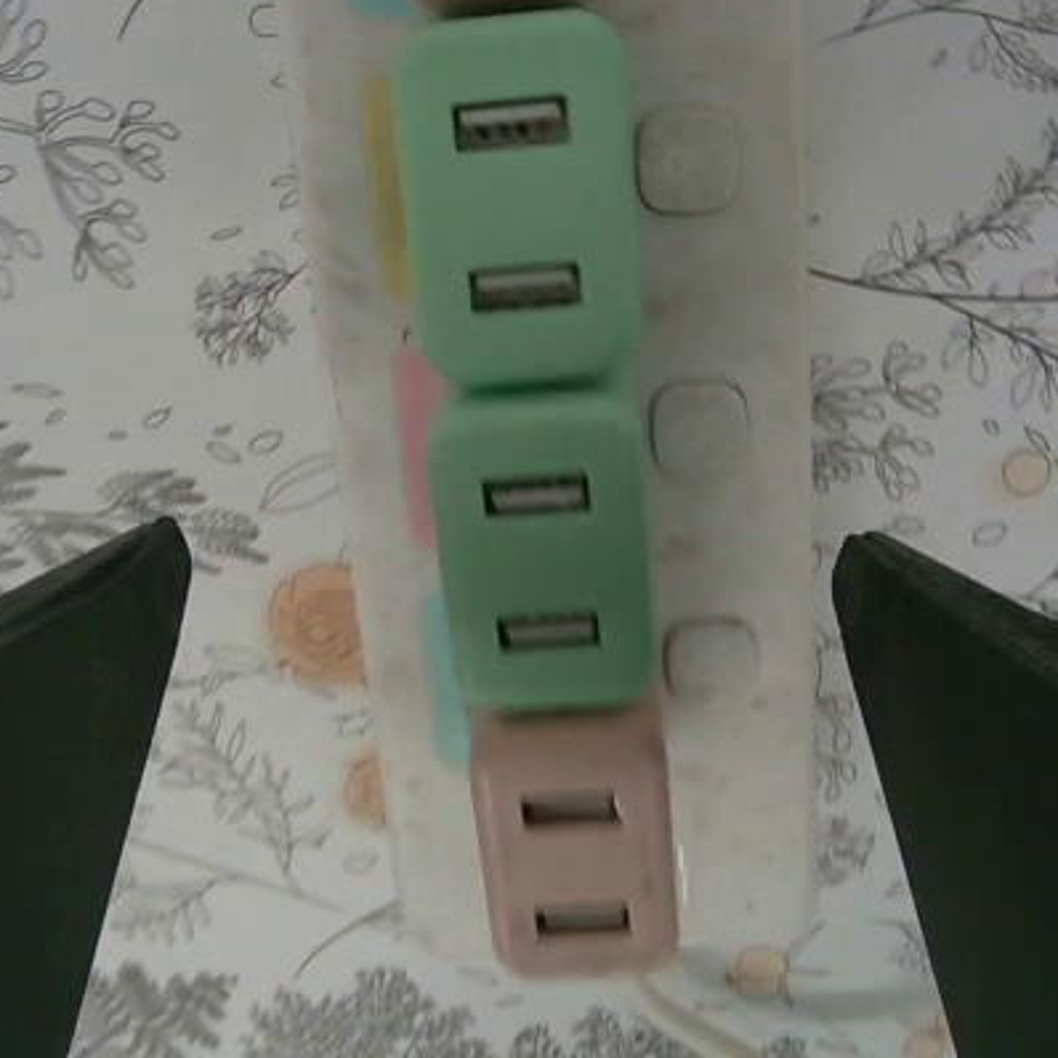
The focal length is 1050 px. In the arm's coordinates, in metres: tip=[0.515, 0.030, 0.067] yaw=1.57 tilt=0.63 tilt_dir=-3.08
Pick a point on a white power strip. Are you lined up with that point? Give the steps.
White power strip: at (727, 315)
Where the gripper would land if it went straight down: (506, 550)
Error right in the picture ≈ 0.033 m
Error up in the picture ≈ 0.030 m
Picture right, in the arm's axes = (cos(yaw), sin(yaw)) = (cos(1.57), sin(1.57)) = (0.001, 1.000)
Picture up, in the arm's axes = (-sin(yaw), cos(yaw)) = (-1.000, 0.001)
Move = error right × picture right + error up × picture up = 0.033 × (0.001, 1.000) + 0.030 × (-1.000, 0.001) = (-0.030, 0.033) m
New position = tip + move = (0.515, 0.030) + (-0.030, 0.033) = (0.485, 0.063) m
Distance to move = √((-0.030)² + 0.033²) = 0.045 m
Lined up (within 0.02 m)? 0.045 ≥ 0.02, so no
